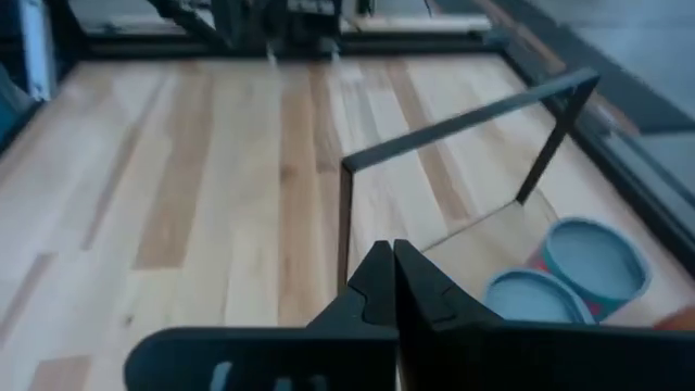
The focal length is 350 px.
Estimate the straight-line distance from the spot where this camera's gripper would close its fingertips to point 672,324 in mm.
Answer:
202

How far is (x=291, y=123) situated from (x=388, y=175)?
163 millimetres

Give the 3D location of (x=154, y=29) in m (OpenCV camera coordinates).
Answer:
(-0.363, -0.314, 0.651)

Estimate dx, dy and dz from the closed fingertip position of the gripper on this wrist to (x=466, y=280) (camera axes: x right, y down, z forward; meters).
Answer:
(0.082, 0.047, 0.171)

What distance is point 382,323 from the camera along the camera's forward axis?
6.0cm

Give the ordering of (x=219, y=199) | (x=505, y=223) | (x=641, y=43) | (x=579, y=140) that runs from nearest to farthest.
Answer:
(x=505, y=223) → (x=219, y=199) → (x=579, y=140) → (x=641, y=43)

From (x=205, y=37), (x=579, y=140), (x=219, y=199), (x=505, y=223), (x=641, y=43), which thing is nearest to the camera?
(x=505, y=223)

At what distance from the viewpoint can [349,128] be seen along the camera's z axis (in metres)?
0.498

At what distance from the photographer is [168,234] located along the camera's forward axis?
0.357m

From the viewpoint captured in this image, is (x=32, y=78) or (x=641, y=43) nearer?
(x=32, y=78)

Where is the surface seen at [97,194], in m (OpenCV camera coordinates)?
(-0.281, -0.004, 0.389)

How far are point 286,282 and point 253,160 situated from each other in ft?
0.597

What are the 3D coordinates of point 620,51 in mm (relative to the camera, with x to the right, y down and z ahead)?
(2461, -1330, 3165)

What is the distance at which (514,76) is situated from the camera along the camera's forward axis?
0.622 m

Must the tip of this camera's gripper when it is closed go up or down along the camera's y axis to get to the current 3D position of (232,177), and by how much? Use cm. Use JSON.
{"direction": "up", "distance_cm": 4.3}

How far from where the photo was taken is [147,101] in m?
0.522

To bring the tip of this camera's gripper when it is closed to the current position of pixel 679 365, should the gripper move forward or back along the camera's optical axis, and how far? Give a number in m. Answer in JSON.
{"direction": "back", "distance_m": 0.074}

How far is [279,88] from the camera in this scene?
22.10 inches

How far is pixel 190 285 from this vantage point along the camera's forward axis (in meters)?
0.319

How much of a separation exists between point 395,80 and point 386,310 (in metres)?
0.578

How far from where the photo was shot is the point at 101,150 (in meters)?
0.441

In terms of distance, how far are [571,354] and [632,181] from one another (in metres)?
0.505

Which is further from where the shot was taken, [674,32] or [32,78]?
[674,32]

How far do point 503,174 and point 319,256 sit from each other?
0.259m

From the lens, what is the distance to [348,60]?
636mm

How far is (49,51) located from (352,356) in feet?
2.321
